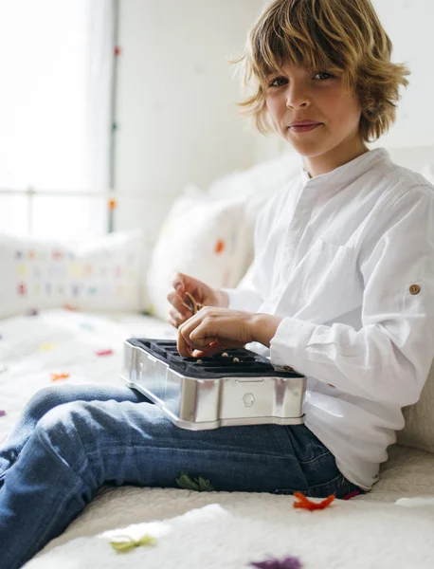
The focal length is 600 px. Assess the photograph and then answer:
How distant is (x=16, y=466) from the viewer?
2.23 feet

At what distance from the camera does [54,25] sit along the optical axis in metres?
2.23

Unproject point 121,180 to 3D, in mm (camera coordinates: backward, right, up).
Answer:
(-2420, -383, 417)

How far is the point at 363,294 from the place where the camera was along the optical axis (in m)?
0.81

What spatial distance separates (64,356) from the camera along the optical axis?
1414mm

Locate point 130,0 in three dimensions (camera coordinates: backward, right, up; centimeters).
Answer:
(-233, -34, 110)

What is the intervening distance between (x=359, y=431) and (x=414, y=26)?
1.05 meters

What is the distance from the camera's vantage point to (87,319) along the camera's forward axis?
1773mm

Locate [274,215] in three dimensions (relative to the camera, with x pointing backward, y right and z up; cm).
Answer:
(-111, 11, 13)

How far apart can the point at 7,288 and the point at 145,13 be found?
124 cm

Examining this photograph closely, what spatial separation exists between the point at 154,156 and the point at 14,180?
559 millimetres

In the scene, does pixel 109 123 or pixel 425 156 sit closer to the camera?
pixel 425 156

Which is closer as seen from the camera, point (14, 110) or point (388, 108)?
point (388, 108)

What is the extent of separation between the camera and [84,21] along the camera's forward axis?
2.26m

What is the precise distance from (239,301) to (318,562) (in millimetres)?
572

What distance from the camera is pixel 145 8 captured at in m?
2.34

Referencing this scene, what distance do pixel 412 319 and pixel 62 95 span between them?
1.91 metres

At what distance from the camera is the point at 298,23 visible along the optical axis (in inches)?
33.1

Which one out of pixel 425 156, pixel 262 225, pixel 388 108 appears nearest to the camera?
pixel 388 108

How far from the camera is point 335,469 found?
2.62ft

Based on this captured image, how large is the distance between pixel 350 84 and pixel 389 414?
1.54ft

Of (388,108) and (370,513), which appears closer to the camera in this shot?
(370,513)

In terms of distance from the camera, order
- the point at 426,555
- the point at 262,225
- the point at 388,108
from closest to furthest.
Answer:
the point at 426,555 → the point at 388,108 → the point at 262,225
